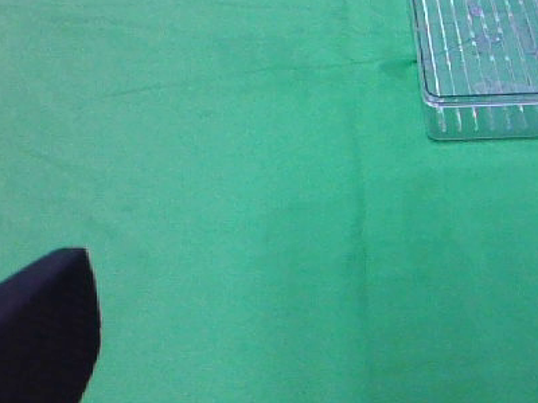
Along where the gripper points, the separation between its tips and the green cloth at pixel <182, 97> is 34.6 cm.
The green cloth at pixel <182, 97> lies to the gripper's left.
